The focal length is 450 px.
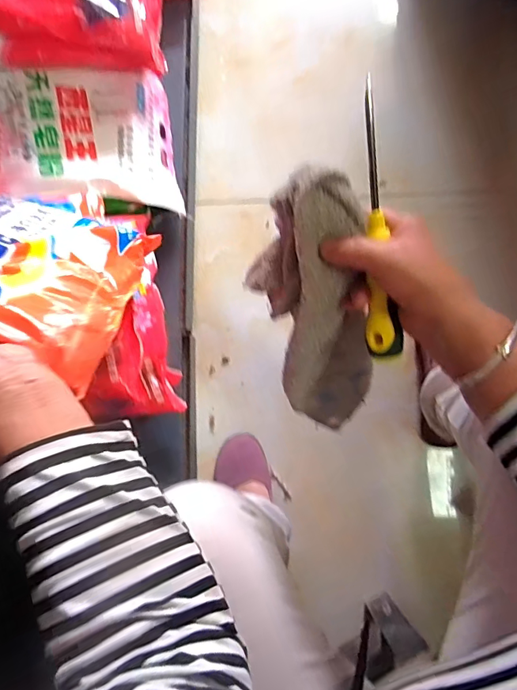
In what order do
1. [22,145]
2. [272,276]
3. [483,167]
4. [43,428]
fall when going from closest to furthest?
1. [43,428]
2. [272,276]
3. [22,145]
4. [483,167]

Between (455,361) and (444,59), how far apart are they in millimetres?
997

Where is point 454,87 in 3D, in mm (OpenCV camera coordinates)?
(441, -580, 991)

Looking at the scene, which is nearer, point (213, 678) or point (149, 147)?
point (213, 678)

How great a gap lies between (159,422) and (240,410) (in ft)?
0.655

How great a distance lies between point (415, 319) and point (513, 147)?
90.3cm

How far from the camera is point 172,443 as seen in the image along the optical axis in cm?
61.5

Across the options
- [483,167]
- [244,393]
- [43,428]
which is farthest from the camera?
[483,167]

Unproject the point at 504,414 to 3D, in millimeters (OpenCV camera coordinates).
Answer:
(166, 47, 308)

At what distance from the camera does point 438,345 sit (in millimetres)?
313

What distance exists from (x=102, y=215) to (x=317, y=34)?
0.661 m

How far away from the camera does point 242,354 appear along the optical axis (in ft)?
2.612

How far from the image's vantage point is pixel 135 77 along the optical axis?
63.7 centimetres

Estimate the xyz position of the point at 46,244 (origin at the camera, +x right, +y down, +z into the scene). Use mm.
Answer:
(-195, -93, 407)

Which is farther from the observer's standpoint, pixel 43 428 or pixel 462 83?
pixel 462 83

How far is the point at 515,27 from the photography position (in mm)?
946

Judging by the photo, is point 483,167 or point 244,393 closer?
point 244,393

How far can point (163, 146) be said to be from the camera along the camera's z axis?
2.167 ft

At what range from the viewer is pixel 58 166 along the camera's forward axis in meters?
0.595

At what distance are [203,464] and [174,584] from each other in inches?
18.51

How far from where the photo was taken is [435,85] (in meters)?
1.029

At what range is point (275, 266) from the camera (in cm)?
35.8

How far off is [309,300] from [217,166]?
65.7cm
